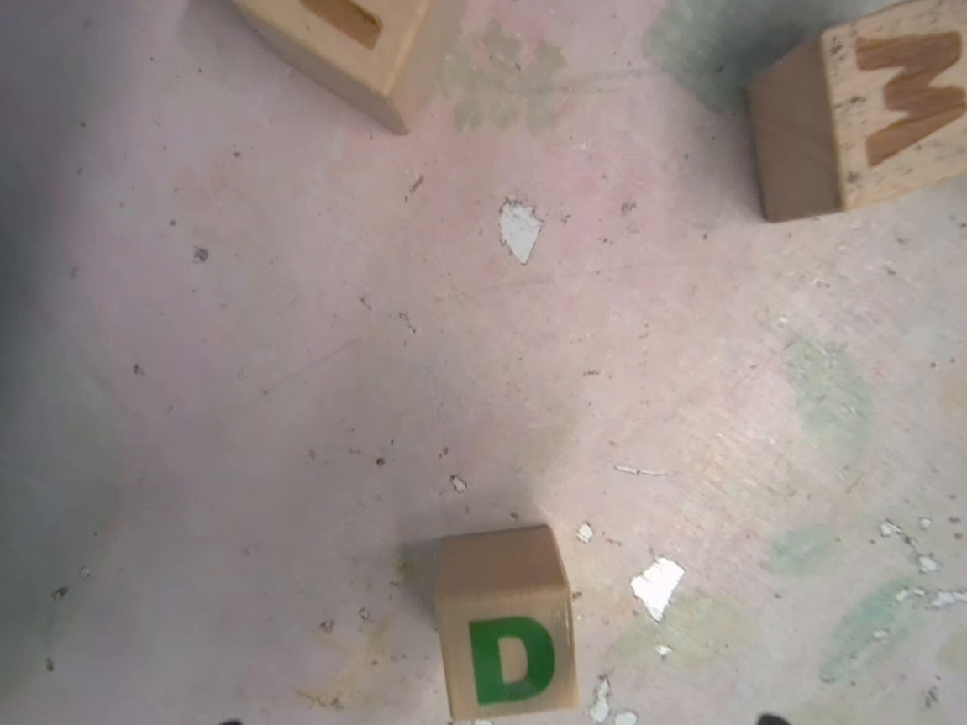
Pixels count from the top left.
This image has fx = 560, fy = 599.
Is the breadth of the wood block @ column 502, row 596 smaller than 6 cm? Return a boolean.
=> true
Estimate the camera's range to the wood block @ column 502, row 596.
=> The depth is 11.9 cm.
